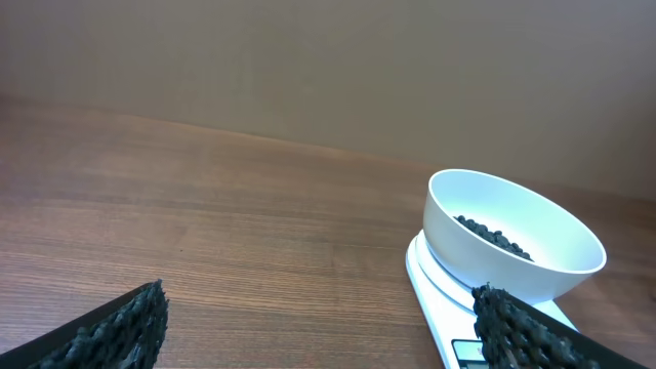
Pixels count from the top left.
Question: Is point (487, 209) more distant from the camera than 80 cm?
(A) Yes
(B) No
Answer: B

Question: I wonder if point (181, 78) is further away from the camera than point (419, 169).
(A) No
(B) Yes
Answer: A

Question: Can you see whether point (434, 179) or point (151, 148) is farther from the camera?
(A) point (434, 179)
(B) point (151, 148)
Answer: B

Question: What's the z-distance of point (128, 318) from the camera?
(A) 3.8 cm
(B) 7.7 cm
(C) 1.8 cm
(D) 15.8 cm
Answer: B

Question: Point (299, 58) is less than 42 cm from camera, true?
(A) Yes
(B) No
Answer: B

